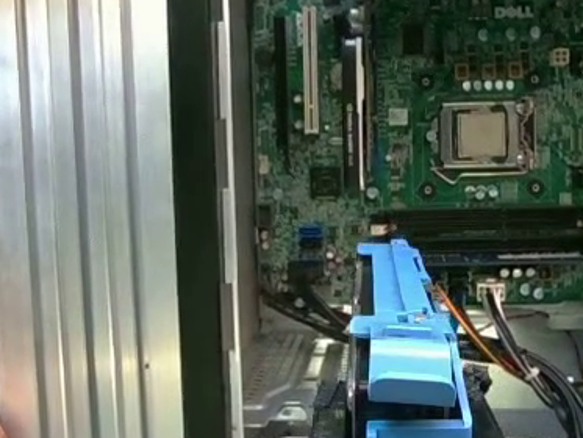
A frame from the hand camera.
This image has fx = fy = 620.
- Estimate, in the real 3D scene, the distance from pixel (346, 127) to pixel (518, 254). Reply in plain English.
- roughly 6.0 in
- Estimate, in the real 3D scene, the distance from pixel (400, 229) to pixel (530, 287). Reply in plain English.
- roughly 3.9 in
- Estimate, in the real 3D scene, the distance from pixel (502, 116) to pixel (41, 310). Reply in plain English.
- roughly 14.6 in
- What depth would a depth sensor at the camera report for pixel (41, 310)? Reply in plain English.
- Estimated at 19.6 in.
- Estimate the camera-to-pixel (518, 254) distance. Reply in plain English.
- Depth: 16.1 in.
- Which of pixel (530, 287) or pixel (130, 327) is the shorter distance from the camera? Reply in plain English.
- I'd say pixel (530, 287).
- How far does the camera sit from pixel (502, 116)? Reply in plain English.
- Looks like 15.9 in.
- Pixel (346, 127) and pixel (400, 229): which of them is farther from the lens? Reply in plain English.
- Pixel (400, 229) is farther.
